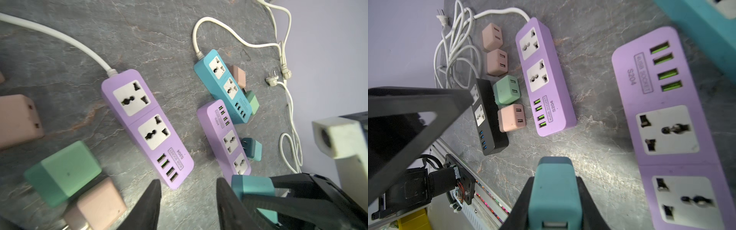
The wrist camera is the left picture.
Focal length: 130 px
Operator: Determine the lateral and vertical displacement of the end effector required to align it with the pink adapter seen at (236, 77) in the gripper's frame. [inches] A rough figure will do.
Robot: right 5; up 1
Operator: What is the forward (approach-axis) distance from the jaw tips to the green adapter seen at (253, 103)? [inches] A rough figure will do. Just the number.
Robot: 9
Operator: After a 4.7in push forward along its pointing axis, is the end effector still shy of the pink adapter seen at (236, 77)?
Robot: yes
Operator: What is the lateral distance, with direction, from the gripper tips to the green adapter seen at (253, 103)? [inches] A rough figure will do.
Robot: right 7
